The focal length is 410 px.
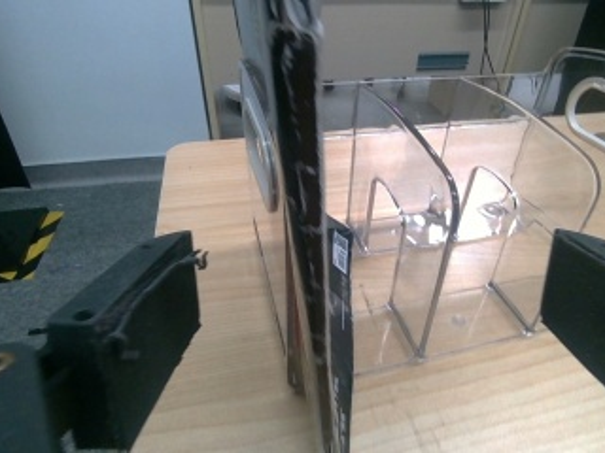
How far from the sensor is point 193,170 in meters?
0.43

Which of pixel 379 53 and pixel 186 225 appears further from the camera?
pixel 379 53

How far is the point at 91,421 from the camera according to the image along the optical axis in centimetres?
6.4

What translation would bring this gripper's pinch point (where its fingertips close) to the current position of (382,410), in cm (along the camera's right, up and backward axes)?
(2.7, -9.3, -10.8)

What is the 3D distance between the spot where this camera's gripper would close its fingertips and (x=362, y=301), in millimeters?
178

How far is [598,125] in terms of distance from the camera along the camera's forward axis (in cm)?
26.9

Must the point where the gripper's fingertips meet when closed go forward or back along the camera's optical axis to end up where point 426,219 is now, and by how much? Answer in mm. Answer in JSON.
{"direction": "forward", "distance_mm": 94}

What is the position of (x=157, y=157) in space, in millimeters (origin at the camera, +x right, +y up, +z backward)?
(-552, 265, -1597)

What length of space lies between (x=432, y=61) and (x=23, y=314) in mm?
1558

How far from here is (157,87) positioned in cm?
144.8

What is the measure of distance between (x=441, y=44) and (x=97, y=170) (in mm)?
1386

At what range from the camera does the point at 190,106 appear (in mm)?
1509

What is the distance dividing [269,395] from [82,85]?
4.900 feet

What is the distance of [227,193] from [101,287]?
1.073ft

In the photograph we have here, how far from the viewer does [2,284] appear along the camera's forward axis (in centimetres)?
116.1

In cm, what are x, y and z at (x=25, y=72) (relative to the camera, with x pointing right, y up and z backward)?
(-88.8, 49.6, -135.3)

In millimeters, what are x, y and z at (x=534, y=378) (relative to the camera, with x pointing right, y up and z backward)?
(137, -90, -233)

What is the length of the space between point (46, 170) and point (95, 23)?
57.7cm

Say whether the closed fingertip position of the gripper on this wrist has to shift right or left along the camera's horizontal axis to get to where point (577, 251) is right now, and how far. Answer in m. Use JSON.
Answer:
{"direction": "right", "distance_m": 0.040}

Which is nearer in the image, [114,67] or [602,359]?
[602,359]

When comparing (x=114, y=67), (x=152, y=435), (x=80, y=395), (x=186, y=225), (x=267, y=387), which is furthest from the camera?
(x=114, y=67)

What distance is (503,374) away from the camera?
0.774ft

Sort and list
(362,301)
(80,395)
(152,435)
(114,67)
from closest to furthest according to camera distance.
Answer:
1. (80,395)
2. (152,435)
3. (362,301)
4. (114,67)

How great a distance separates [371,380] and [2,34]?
5.135ft

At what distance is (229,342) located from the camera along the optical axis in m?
0.26

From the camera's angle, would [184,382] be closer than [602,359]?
No

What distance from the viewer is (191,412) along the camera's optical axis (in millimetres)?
221
